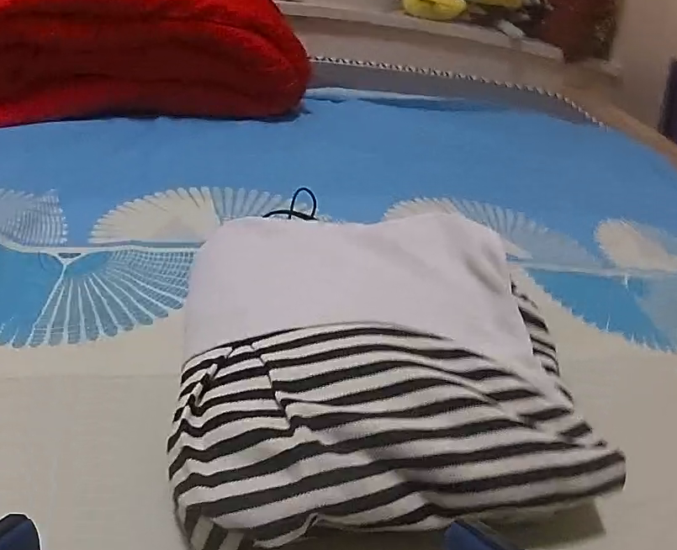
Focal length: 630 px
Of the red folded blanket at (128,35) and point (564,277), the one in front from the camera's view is point (564,277).
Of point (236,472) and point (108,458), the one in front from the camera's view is point (236,472).
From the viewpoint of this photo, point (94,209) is 0.65 meters away.
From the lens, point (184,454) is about 0.30 meters away.
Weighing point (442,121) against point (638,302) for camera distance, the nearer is point (638,302).
